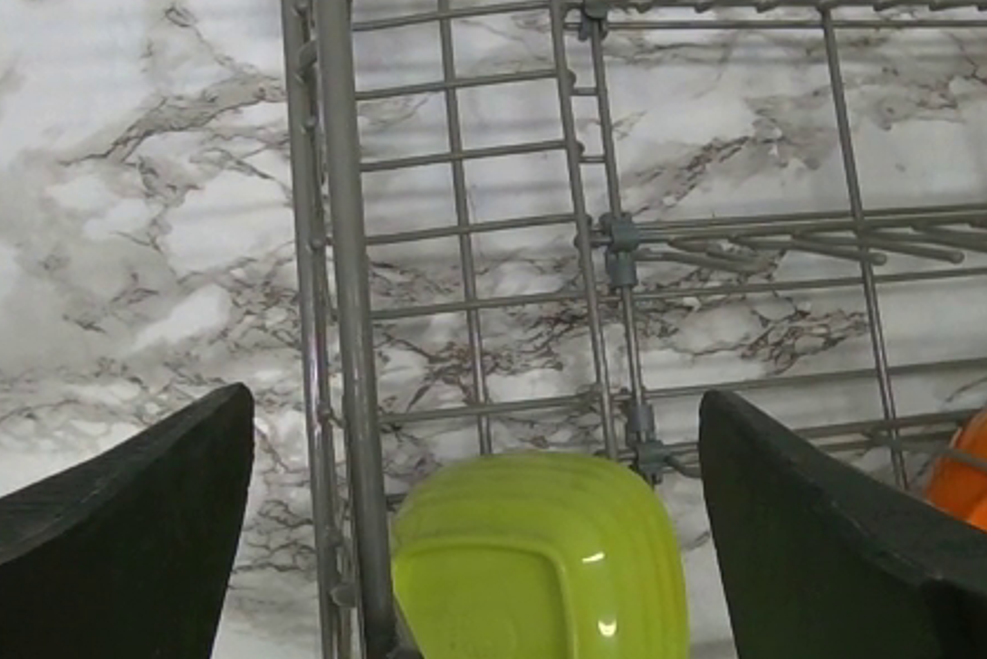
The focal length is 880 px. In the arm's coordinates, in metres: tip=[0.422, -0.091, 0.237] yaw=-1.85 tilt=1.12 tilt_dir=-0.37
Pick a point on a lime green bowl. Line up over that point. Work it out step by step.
Lime green bowl: at (539, 584)
Going straight down, the gripper lands at: (400, 470)
Error right in the image ≈ 0.034 m
Error up in the image ≈ -0.036 m
Image right, in the arm's axes = (cos(yaw), sin(yaw)) = (cos(-1.85), sin(-1.85)) = (-0.276, -0.961)
Image up, in the arm's axes = (-sin(yaw), cos(yaw)) = (0.961, -0.276)
Move = error right * image right + error up * image up = 0.034 * (-0.276, -0.961) + (-0.036) * (0.961, -0.276) = (-0.044, -0.023) m
New position = tip + move = (0.422, -0.091) + (-0.044, -0.023) = (0.378, -0.114) m
Distance to move = sqrt((-0.044)^2 + (-0.023)^2) = 0.050 m
Lined up to begin with (within 0.02 m)? 0.050 >= 0.02, so no
